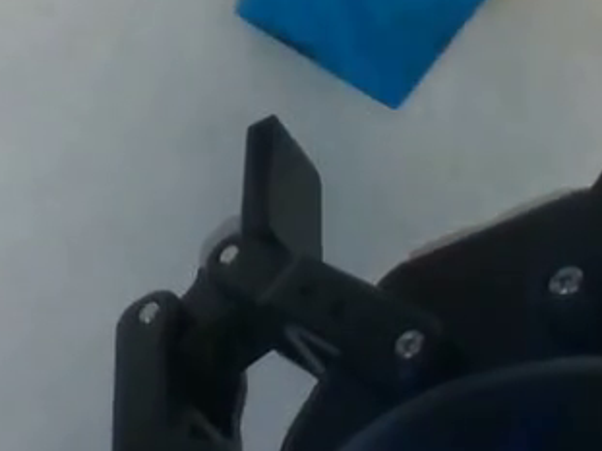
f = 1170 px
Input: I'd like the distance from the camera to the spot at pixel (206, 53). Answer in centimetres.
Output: 35.1 cm
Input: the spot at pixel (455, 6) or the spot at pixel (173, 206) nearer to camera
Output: the spot at pixel (455, 6)
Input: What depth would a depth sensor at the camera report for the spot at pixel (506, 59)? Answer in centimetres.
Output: 34.7 cm
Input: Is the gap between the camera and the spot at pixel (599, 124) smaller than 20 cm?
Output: no
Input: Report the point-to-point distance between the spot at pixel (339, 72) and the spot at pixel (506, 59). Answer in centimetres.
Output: 7.4 cm
